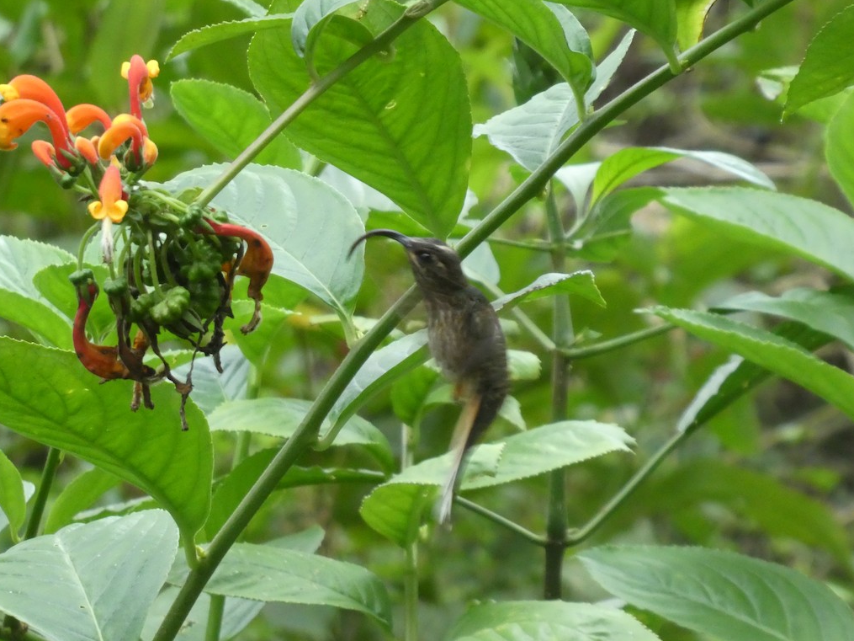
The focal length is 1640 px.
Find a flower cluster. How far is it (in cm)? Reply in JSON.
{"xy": [134, 231], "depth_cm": 59.4}
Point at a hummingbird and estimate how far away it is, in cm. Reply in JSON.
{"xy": [457, 343], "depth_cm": 72.3}
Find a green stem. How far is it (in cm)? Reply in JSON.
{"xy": [559, 413], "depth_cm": 82.9}
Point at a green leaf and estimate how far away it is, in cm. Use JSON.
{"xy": [90, 419], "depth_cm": 61.7}
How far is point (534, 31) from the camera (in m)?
0.696
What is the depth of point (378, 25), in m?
0.647
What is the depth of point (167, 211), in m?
0.593
